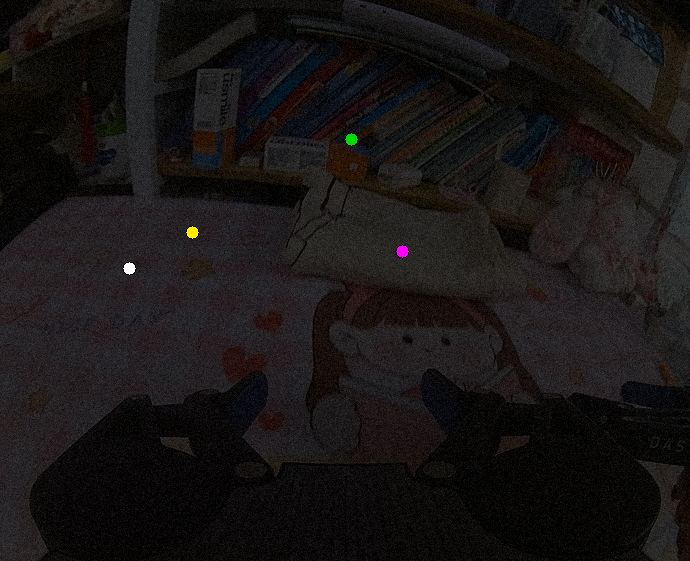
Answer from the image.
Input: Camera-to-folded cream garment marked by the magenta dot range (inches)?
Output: 11.8
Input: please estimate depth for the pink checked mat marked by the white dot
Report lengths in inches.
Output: 10.8
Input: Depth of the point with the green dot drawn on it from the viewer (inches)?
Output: 17.3
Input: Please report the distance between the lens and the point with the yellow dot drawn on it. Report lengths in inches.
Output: 13.3
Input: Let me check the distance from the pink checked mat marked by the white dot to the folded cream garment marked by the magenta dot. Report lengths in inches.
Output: 10.8
